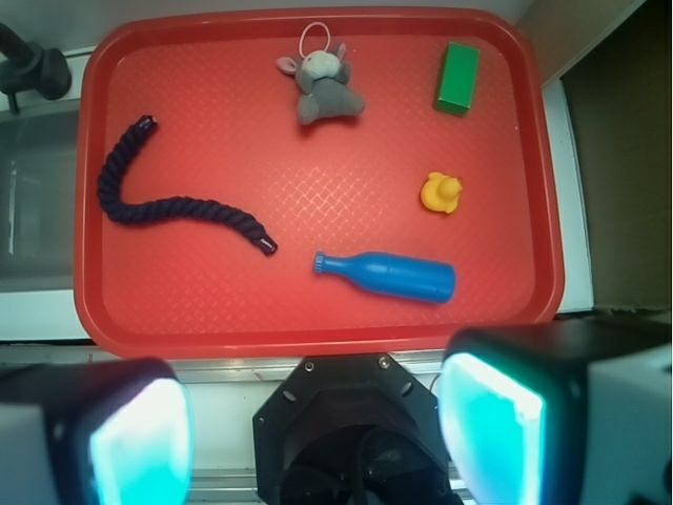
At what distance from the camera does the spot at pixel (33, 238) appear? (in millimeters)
The camera sees the spot at pixel (33, 238) at a depth of 293 mm.
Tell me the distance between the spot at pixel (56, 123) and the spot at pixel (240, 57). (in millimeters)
Measured point to point, the spot at pixel (56, 123) and the spot at pixel (240, 57) are 181 mm apart.
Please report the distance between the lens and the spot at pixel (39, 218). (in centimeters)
From where the picture was taken, the spot at pixel (39, 218) is about 29.5 cm away.
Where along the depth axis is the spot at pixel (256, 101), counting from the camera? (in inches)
The estimated depth of the spot at pixel (256, 101) from the camera is 11.8 in.
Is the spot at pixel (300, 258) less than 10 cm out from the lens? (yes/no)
No.
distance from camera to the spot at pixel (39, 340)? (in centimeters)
The estimated depth of the spot at pixel (39, 340) from the camera is 28.5 cm.
